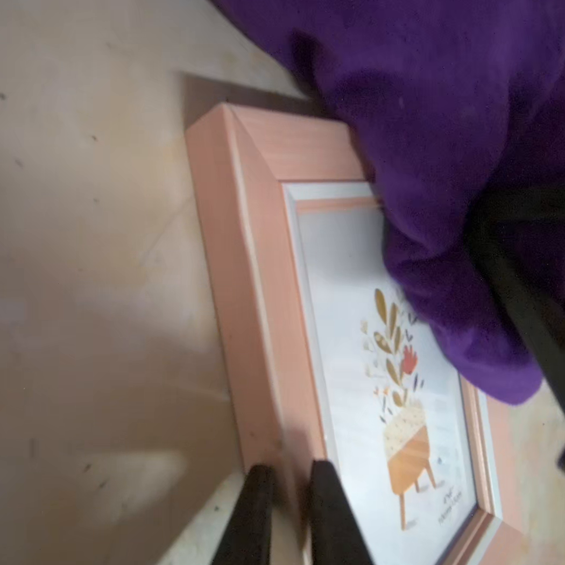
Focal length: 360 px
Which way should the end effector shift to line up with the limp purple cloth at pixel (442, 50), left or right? right
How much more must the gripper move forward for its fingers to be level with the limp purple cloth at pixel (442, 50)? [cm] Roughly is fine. 4 centimeters
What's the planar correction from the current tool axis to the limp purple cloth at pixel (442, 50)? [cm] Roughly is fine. right: 4 centimeters; up: 9 centimeters
